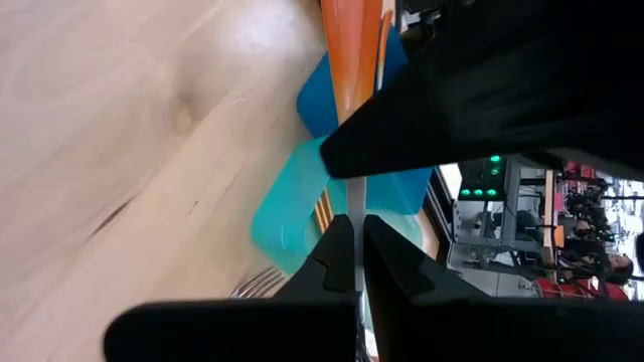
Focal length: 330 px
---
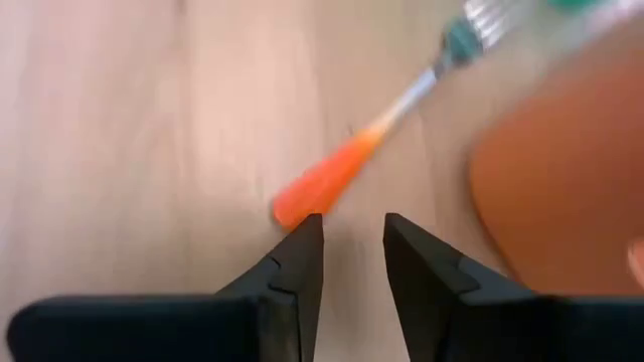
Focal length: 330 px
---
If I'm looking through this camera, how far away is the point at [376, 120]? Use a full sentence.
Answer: Along the camera's viewing axis, the point at [376, 120] is 136 millimetres out.
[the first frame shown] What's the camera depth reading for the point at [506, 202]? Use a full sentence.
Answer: The estimated depth of the point at [506, 202] from the camera is 3192 millimetres.
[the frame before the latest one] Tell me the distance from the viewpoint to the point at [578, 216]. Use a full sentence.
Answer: The z-distance from the camera to the point at [578, 216] is 3014 millimetres.
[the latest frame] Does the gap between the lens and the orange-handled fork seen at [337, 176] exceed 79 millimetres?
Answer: yes
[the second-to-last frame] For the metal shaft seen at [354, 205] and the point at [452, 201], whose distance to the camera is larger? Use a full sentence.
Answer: Between the metal shaft seen at [354, 205] and the point at [452, 201], the object deeper in the scene is the point at [452, 201].
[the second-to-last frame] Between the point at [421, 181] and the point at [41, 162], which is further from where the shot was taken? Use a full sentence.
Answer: Of the point at [41, 162] and the point at [421, 181], the more distant from the viewpoint is the point at [421, 181].
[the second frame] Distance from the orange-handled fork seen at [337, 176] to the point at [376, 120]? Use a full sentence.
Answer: The orange-handled fork seen at [337, 176] lies at a distance from the point at [376, 120] of about 33 millimetres.
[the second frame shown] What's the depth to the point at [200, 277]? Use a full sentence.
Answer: Seen from the camera, the point at [200, 277] lies at a depth of 100 millimetres.
